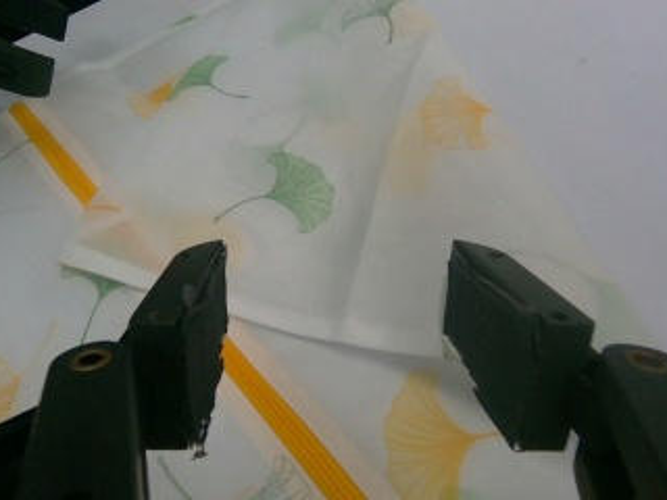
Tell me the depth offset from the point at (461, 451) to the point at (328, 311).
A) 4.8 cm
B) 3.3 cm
B
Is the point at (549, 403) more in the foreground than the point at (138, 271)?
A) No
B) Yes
B
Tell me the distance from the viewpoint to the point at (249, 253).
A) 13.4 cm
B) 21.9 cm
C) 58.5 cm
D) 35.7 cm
B
